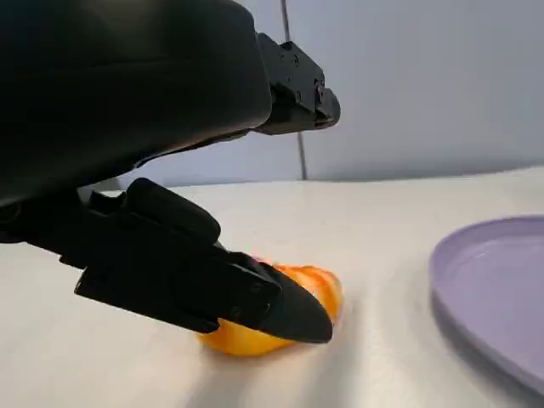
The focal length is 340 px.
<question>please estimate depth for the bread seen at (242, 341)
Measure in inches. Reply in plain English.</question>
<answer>The range from the camera to the bread seen at (242, 341) is 8.3 inches.</answer>
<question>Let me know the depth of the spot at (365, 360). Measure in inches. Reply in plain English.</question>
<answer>The distance from the camera to the spot at (365, 360) is 7.9 inches.</answer>
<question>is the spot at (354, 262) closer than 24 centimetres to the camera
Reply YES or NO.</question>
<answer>NO</answer>
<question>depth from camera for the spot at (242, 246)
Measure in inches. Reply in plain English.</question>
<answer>The camera is separated from the spot at (242, 246) by 14.4 inches.</answer>
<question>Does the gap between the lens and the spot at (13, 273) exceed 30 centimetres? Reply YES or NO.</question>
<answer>YES</answer>
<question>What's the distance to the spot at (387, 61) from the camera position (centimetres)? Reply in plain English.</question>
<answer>The spot at (387, 61) lies at roughly 45.6 centimetres from the camera.</answer>
